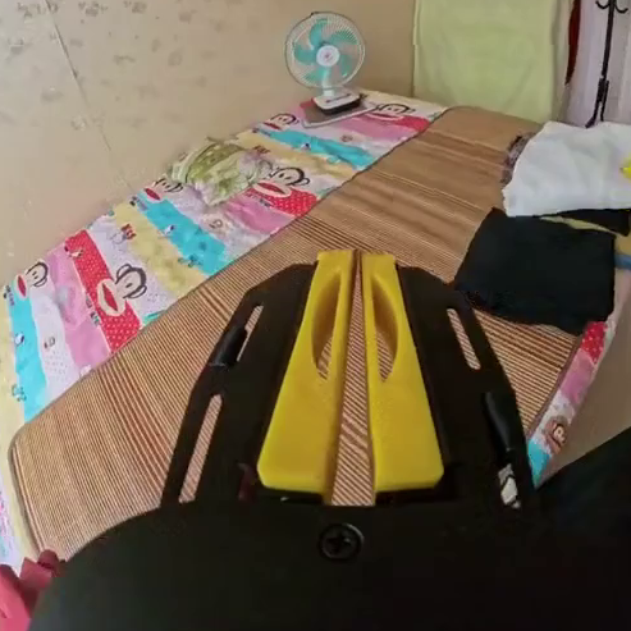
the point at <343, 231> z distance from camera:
94.4 cm.
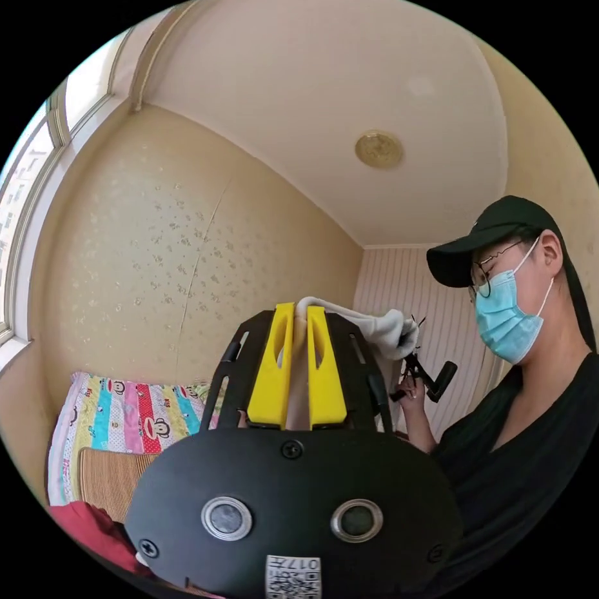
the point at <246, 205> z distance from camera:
150.5 cm.
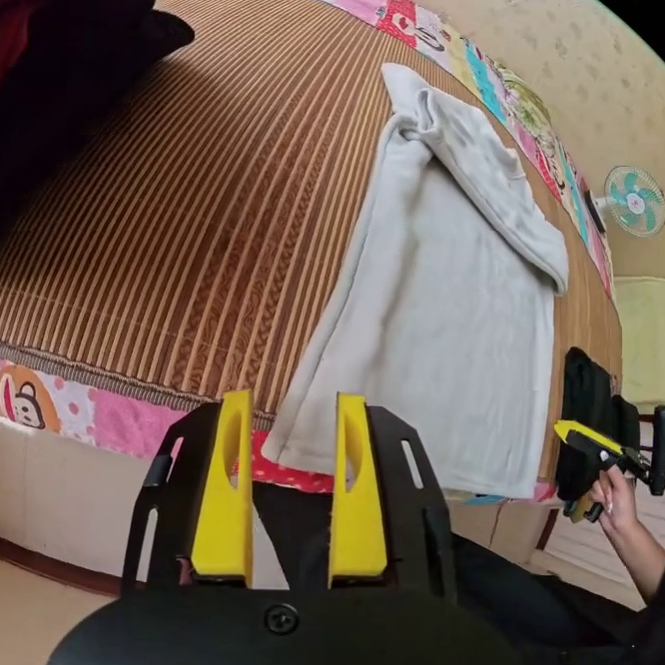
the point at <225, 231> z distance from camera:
20.3 cm.
